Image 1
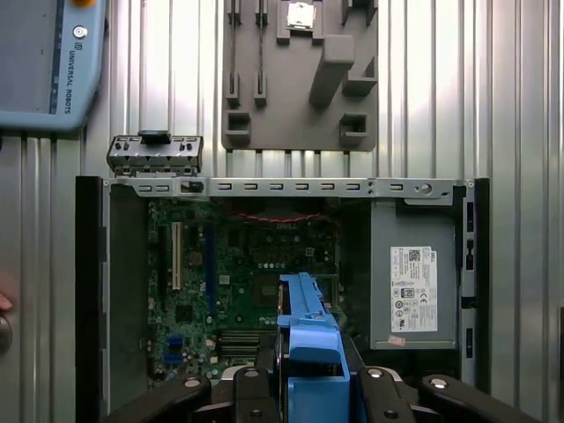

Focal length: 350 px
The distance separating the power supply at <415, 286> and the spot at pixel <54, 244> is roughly 45.7 cm.
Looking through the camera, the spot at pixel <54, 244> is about 47.0 cm away.
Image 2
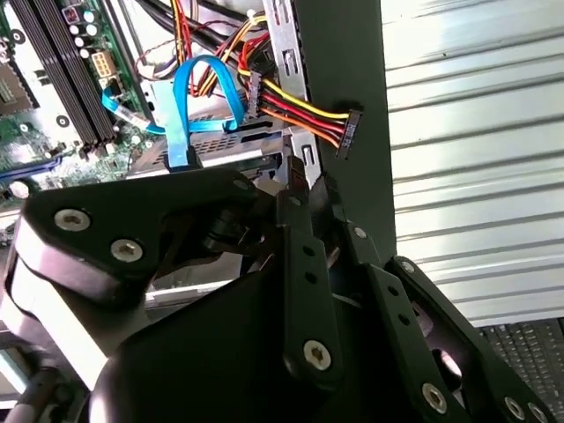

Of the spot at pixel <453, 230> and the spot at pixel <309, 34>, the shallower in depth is the spot at pixel <309, 34>.
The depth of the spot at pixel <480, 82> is 33.1 cm.
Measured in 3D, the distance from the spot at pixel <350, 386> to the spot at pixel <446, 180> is 36.5 cm.
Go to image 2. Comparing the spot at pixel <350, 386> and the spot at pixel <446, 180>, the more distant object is the spot at pixel <446, 180>.
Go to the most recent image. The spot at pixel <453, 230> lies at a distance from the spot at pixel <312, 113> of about 33.0 cm.
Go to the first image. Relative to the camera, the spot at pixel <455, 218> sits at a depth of 31.4 cm.
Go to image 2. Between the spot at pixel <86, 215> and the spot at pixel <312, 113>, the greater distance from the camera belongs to the spot at pixel <312, 113>.
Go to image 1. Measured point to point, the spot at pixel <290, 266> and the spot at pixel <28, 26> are 45.4 cm apart.
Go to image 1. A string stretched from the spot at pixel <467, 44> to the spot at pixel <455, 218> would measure 31.0 cm.
